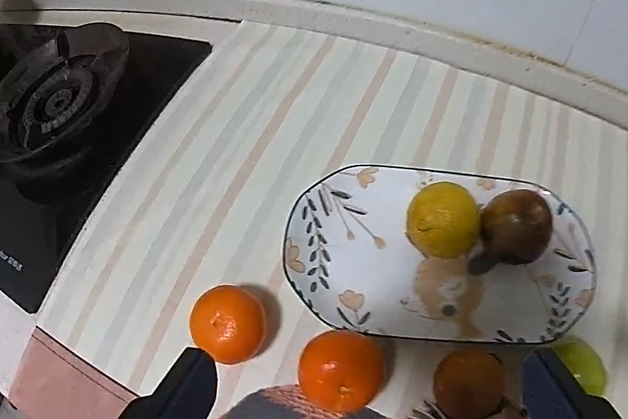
(1) Tell me how wide the yellow lemon located at (443,218) is. (in centimeters)
Solution: 6.0 cm.
(2) Please tell me the depth of the smaller orange located at (228,317) as seen from the camera. (in centimeters)
Solution: 31.4 cm.
(3) How far away does the yellow lemon located at (443,218) sit from the point where this was shot? (in centimeters)
Solution: 34.0 cm.
(4) Estimate, in the real 3D scene, the distance from the white oval plate located at (349,259) to the yellow lemon located at (443,218). (in centimeters)
Solution: 9.3 cm.
